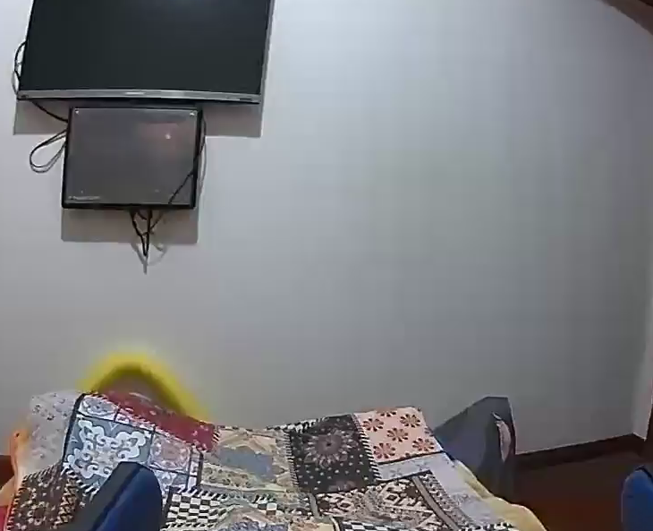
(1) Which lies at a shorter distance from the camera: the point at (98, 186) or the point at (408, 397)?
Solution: The point at (98, 186)
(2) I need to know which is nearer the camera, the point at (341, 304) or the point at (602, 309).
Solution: The point at (341, 304)
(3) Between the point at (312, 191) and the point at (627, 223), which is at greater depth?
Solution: The point at (627, 223)
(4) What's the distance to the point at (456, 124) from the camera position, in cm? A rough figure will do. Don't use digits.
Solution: One hundred seventy-nine centimetres
